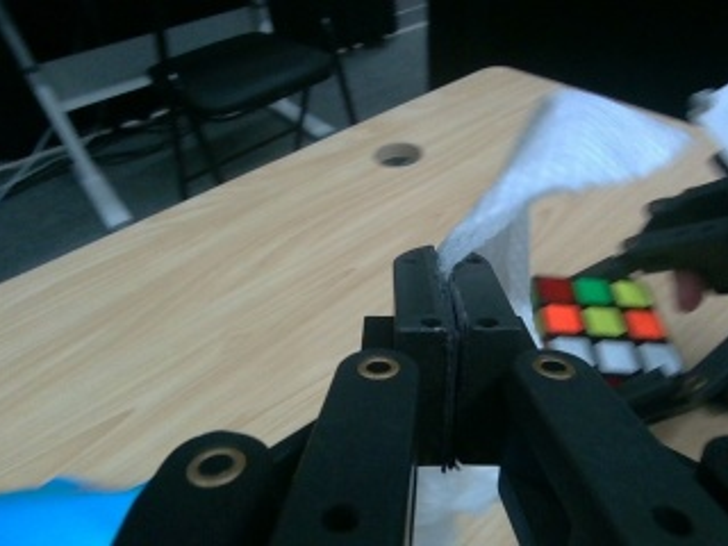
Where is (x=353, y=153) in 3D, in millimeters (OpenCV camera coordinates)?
(-10, -124, 515)

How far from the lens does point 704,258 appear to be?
20.8 cm

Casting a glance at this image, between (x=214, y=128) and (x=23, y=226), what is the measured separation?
2.336 ft

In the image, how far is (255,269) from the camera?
15.59 inches

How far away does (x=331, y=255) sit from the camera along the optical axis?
0.398 metres

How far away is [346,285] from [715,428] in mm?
245

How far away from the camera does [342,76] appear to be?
1280mm

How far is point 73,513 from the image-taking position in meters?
0.200

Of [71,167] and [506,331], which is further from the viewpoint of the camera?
[71,167]

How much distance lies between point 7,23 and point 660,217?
1.860 meters

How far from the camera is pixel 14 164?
6.077 ft

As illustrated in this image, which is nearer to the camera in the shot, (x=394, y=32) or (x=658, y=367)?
(x=658, y=367)

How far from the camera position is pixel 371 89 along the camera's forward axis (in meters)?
2.017

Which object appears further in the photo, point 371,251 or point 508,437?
point 371,251

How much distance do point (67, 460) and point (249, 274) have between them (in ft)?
0.551

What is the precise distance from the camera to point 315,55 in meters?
1.208

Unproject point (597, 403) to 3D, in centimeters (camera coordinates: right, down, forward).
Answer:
(3.0, 1.7, 6.2)
